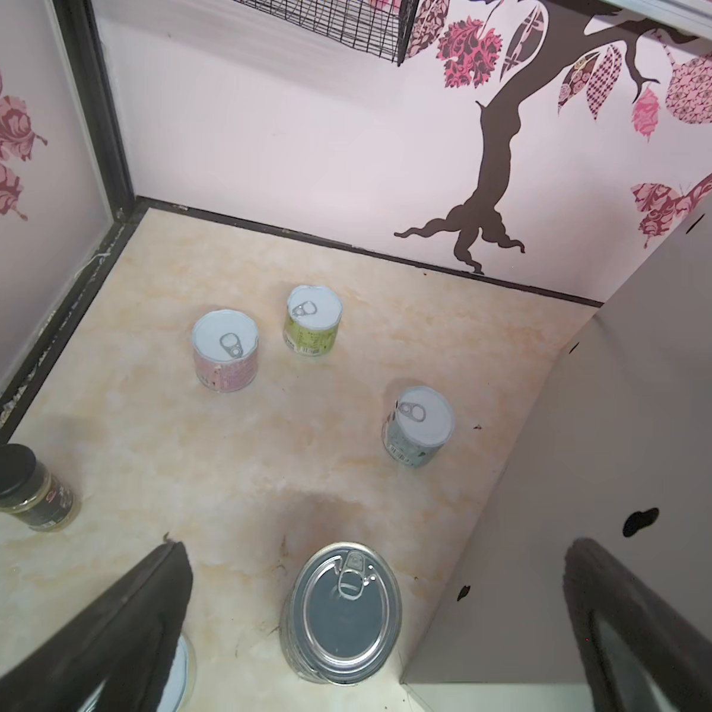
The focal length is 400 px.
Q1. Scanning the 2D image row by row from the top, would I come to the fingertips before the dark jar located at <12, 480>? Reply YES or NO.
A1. NO.

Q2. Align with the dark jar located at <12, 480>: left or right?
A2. left

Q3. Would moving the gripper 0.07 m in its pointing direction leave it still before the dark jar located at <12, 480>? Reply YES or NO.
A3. YES.

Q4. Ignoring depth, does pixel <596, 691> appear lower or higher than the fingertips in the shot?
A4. Lower.

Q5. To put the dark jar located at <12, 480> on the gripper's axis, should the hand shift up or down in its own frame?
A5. Down.

